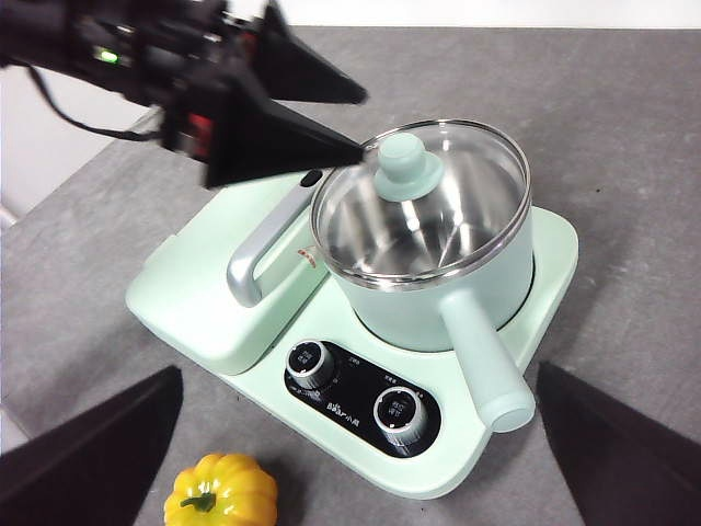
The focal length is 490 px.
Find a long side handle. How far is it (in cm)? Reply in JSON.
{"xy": [502, 397], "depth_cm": 26.4}
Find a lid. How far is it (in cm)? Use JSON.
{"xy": [436, 197], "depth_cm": 33.3}
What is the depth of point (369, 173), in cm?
36.8
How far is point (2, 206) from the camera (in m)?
1.373
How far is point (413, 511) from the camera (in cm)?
35.5
